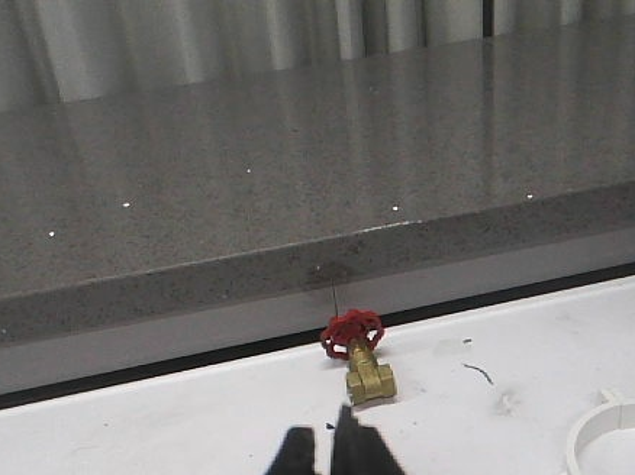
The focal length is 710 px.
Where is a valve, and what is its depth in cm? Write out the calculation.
Pixel: (353, 333)
Endpoints: (346, 311), (366, 400)
Size in pixels = sqrt((366 - 346)^2 + (400 - 311)^2) = 91 px
Actual size: about 7.2 cm
Depth = focal length * actual size / size in pixels = 710 * 7.2 / 91 = 56.2 cm
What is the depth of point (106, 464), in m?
0.506
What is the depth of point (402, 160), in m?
0.697
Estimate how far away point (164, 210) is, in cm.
65.3
